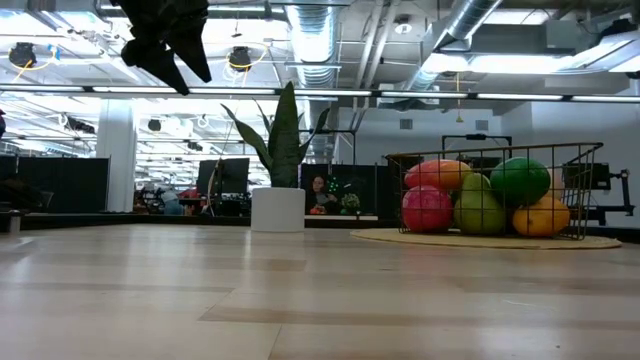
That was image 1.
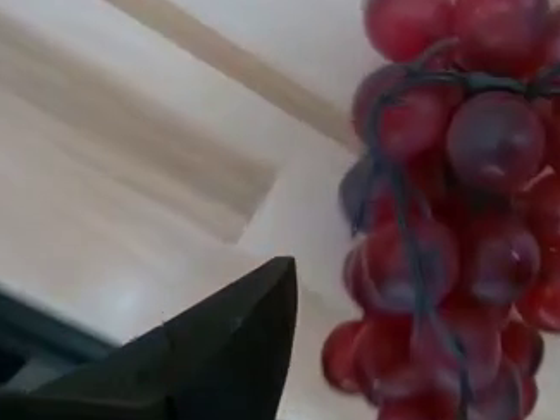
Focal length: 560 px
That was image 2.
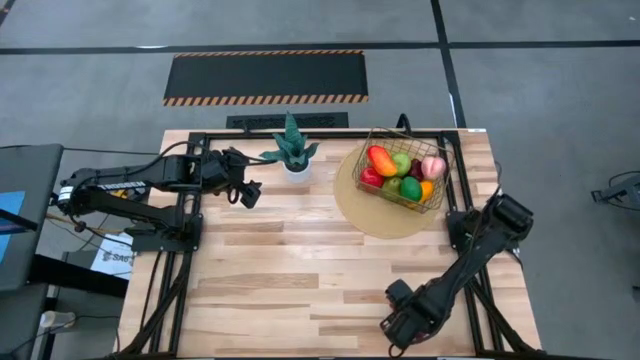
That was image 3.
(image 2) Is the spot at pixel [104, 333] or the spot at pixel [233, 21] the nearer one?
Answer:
the spot at pixel [233, 21]
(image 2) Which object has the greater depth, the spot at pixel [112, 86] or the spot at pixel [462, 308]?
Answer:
the spot at pixel [112, 86]
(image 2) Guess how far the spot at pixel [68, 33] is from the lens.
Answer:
approx. 0.156 metres
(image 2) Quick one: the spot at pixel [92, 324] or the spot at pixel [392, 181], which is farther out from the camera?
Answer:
the spot at pixel [92, 324]
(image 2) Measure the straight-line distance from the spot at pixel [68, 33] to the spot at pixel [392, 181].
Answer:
approx. 0.099 metres
